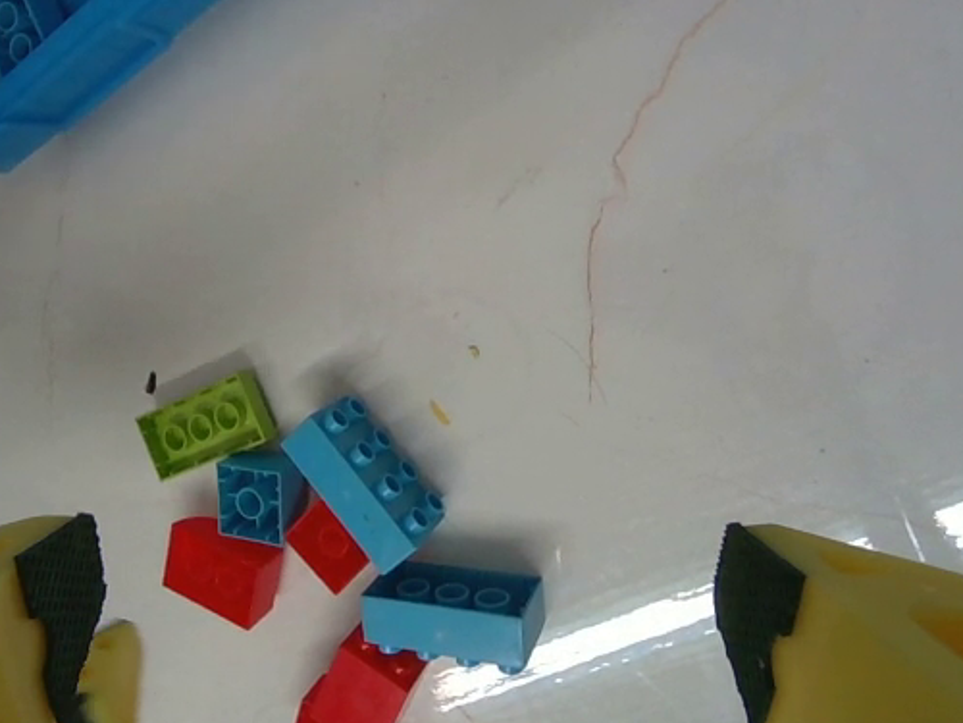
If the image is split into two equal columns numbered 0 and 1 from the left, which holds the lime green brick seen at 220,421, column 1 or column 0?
column 0
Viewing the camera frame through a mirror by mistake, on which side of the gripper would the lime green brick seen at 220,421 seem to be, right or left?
right
